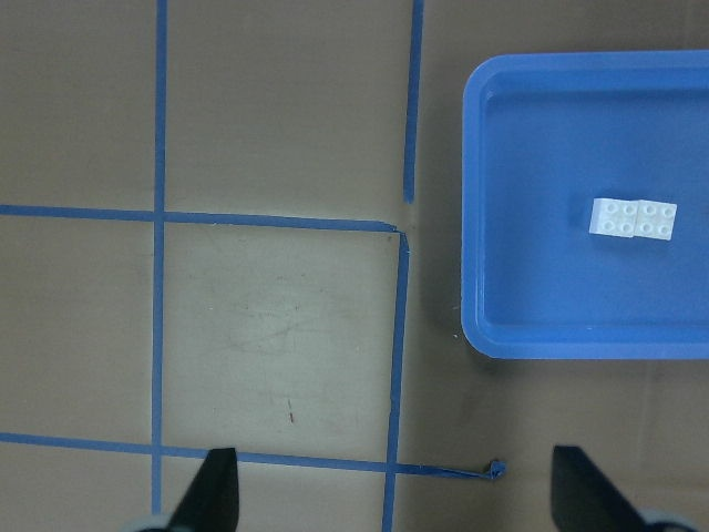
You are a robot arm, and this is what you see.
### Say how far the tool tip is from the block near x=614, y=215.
The block near x=614, y=215 sits 378 millimetres from the gripper's fingertips.

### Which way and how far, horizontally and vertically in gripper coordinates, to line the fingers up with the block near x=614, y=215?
To line the gripper up with the block near x=614, y=215 in its own frame, it should move 215 millimetres right and 72 millimetres up.

